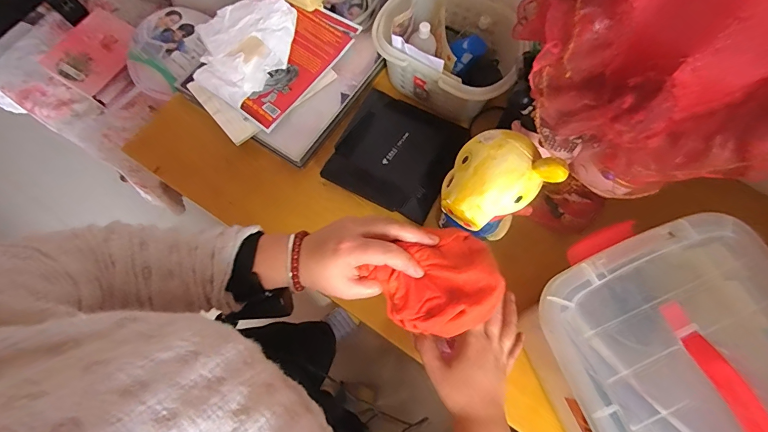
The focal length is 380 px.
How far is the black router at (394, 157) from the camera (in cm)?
57.3
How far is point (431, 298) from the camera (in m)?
0.338
